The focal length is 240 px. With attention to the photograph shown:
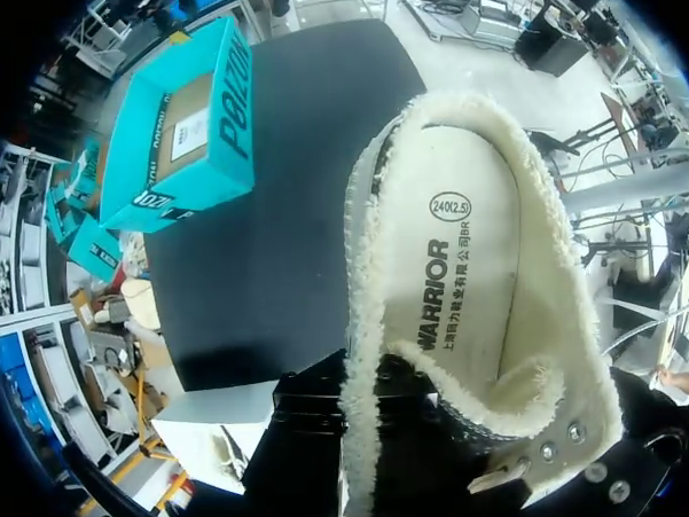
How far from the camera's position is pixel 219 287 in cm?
40.6

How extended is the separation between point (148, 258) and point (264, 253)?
31.0cm

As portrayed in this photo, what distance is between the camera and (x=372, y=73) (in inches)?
15.54

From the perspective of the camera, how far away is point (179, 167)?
16.17 inches

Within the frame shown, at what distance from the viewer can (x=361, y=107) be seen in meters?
0.395

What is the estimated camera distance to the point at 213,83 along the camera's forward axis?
0.823 ft

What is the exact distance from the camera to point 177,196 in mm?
299

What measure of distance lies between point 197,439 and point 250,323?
354 mm

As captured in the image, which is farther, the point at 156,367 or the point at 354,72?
the point at 156,367

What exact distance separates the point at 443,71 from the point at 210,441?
77.25 inches

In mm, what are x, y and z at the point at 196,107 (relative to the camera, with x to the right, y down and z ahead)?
(-354, -361, 412)

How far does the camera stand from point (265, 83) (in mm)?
407

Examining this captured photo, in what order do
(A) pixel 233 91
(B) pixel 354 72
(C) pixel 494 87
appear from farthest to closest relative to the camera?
1. (C) pixel 494 87
2. (B) pixel 354 72
3. (A) pixel 233 91

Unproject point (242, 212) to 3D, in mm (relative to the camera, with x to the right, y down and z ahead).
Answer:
(-184, -83, 405)

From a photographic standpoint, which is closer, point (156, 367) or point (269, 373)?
point (269, 373)

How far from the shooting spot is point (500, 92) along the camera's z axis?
1062mm

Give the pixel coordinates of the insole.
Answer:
[466, 244]

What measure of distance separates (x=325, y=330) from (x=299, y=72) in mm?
527
